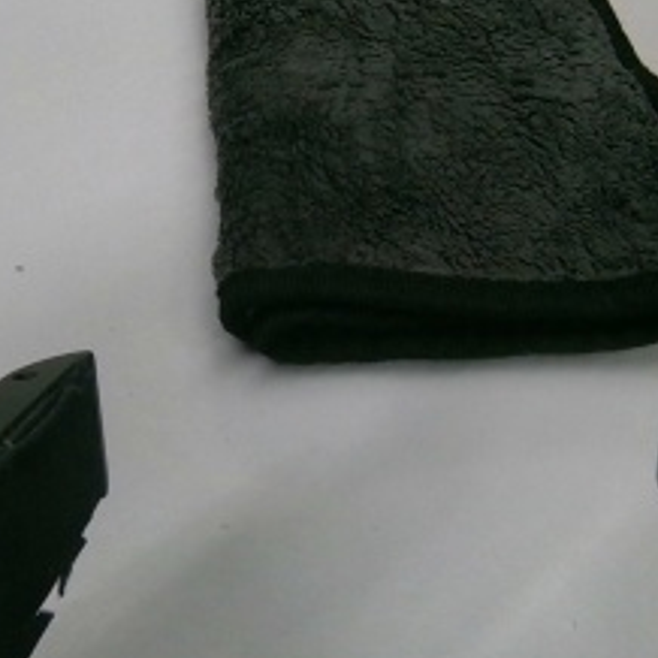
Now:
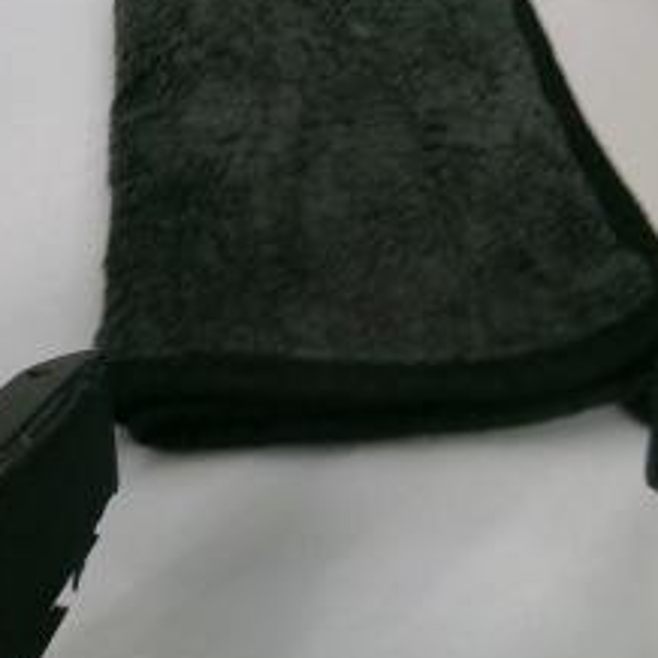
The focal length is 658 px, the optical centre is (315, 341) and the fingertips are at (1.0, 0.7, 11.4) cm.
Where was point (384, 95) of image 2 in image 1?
[470, 54]
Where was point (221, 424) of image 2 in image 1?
[343, 334]
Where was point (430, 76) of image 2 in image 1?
[511, 40]
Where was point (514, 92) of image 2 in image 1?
[592, 55]
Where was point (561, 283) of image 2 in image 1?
[656, 220]
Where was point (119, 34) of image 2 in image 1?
out of view
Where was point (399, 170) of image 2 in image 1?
[493, 117]
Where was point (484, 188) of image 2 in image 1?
[574, 135]
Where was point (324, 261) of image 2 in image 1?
[431, 192]
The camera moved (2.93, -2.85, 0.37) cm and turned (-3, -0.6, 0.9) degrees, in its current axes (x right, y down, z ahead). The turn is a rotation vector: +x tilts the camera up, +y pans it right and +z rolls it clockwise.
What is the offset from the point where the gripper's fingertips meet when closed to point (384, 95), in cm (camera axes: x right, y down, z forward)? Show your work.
Same point in image 1: (470, 54)
Lens distortion: small
Corrected for the turn = (470, 54) rotated by (3, 0.6, -0.9) degrees = (476, 9)
Disparity in x = 476 - 384 = 92 px
Pixels from centre = 476 - 315 = 161 px
Depth = (focal length × move right - pixels from centre × move ahead) / disparity = (658 × 2.93 - 161 × 0.37) / 92 = (1927.94 - 59.57) / 92 = 1868.37 / 92 = 20.3 cm
Right of the camera = (x - centre x) × depth / focal length = (384 - 315) × 20.3 / 658 = 2.1 cm
Down from the camera = (y - centre y) × depth / focal length = (95 - 341) × 20.3 / 658 = -7.6 cm
From the fingertips = (right, down, depth) - fingertips = (2.1, -7.6, 20.3) - (1.0, 0.7, 11.4) = (1.1, -8.3, 8.9) cm
Between the fingers? no
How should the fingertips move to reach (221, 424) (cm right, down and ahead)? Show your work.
Same point in image 1: (343, 334)
Lens distortion: small
Corrected for the turn = (343, 334) rotated by (3, 0.6, -0.9) degrees = (350, 299)
Disparity in x = 350 - 221 = 129 px
Pixels from centre = 350 - 315 = 35 px
Depth = (focal length × move right - pixels from centre × move ahead) / disparity = (658 × 2.93 - 35 × 0.37) / 129 = (1927.94 - 12.95) / 129 = 1914.99 / 129 = 14.8 cm
Right of the camera = (x - centre x) × depth / focal length = (221 - 315) × 14.8 / 658 = -2.1 cm
Down from the camera = (y - centre y) × depth / focal length = (424 - 341) × 14.8 / 658 = 1.9 cm
From the fingertips = (right, down, depth) - fingertips = (-2.1, 1.9, 14.8) - (1.0, 0.7, 11.4) = (-3.1, 1.2, 3.4) cm
Between the fingers? no
